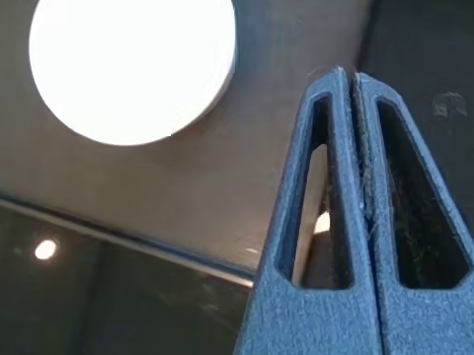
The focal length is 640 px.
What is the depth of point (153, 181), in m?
0.396
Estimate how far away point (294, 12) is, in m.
0.397
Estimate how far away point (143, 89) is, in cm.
37.4
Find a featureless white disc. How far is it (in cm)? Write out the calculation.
Position in the image: (131, 38)
Endpoints: (29, 40), (235, 40)
Size in pixels = 235 − 29 = 206 px
True size ≈ 13.0 cm
Depth = focal length × true size ÷ size in pixels = 640 × 13.0 ÷ 206 = 40.4 cm
